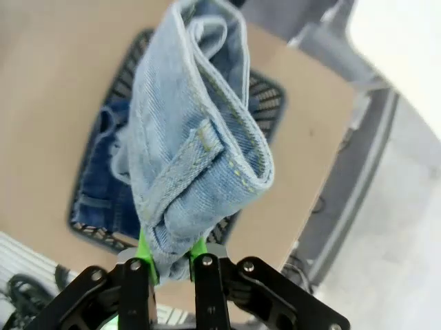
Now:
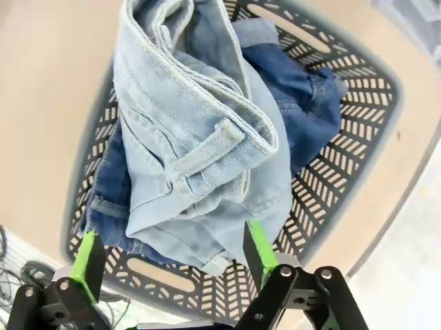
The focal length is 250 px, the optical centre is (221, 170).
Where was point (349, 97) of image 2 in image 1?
[260, 107]
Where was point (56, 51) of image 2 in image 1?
[56, 84]
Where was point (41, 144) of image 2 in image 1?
[41, 155]
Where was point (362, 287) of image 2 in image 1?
[330, 292]
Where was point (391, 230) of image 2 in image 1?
[349, 236]
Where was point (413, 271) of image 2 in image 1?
[376, 268]
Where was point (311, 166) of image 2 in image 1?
hidden
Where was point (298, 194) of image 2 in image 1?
hidden
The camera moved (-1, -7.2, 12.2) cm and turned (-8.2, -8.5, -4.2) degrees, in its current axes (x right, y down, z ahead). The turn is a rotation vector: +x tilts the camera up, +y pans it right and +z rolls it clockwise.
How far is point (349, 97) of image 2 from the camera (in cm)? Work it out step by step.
In image 1: (260, 107)
Lens distortion: too large to triangulate
Estimated depth ≈ 24.2 cm
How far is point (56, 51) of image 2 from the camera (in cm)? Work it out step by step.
In image 1: (56, 84)
Lens distortion: too large to triangulate
Estimated depth ≈ 25.8 cm
